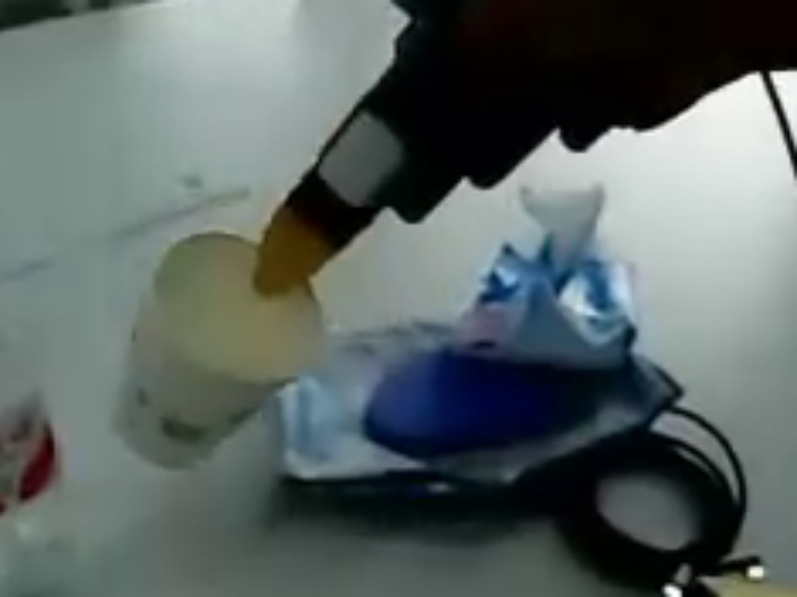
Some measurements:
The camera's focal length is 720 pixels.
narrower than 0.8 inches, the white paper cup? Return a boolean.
False

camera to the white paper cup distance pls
8.9 inches.

